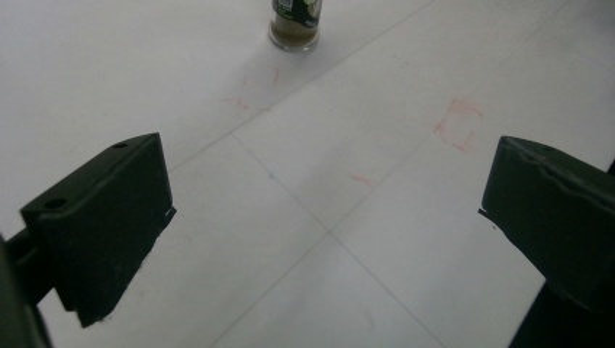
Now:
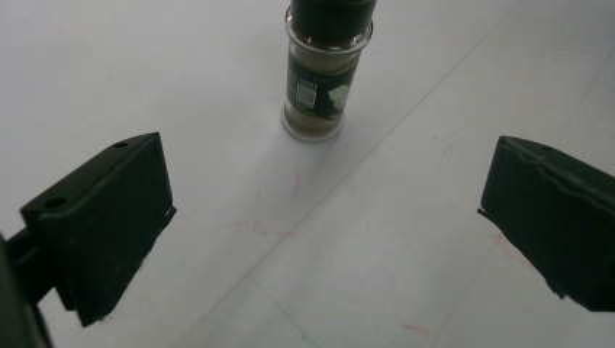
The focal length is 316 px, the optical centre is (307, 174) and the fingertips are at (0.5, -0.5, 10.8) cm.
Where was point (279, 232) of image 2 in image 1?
[258, 108]
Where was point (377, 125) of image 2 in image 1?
[348, 44]
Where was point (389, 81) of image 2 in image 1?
[362, 14]
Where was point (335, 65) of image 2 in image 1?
out of view
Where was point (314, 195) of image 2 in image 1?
[289, 86]
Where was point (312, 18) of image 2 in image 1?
out of view
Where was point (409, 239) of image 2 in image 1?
[364, 122]
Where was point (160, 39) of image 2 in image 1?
out of view
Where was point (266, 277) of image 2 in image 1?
[244, 135]
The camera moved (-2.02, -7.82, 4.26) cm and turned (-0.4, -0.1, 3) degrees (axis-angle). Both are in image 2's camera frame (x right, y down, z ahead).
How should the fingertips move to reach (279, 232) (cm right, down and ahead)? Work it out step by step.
Same point in image 1: (258, 108)
Lens distortion: small
With the camera's turn undone = (258, 108) rotated by (0.4, 0.1, -3) degrees = (255, 108)
Parallax in y = 108 - 232 = -124 px
Pixels from centre = 108 - 174 = -66 px
Depth = (focal length × move down - pixels from centre × move ahead) / parallax = (316 × (-7.82) - (-66) × 4.26) / (-124) = (-2471.12 - (-281.16)) / (-124) = -2189.96 / (-124) = 17.7 cm
Right of the camera = (x - centre x) × depth / focal length = (279 - 307) × 17.7 / 316 = -1.6 cm
Down from the camera = (y - centre y) × depth / focal length = (232 - 174) × 17.7 / 316 = 3.2 cm
Offset = (right, down, depth) - fingertips = (-1.6, 3.2, 17.7) - (0.5, -0.5, 10.8) = (-2.1, 3.7, 6.9) cm
Is that point where the fingertips would close? no
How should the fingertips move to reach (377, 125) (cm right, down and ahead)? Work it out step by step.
Same point in image 1: (348, 44)
Lens distortion: small
With the camera's turn undone = (348, 44) rotated by (0.4, 0.1, -3) degrees = (342, 39)
Parallax in y = 39 - 125 = -86 px
Pixels from centre = 39 - 174 = -135 px
Depth = (focal length × move down - pixels from centre × move ahead) / parallax = (316 × (-7.82) - (-135) × 4.26) / (-86) = (-2471.12 - (-575.1)) / (-86) = -1896.02 / (-86) = 22.0 cm
Right of the camera = (x - centre x) × depth / focal length = (377 - 307) × 22.0 / 316 = 4.9 cm
Down from the camera = (y - centre y) × depth / focal length = (125 - 174) × 22.0 / 316 = -3.4 cm
Offset = (right, down, depth) - fingertips = (4.9, -3.4, 22.0) - (0.5, -0.5, 10.8) = (4.4, -2.9, 11.2) cm
Is that point where the fingertips would close? no
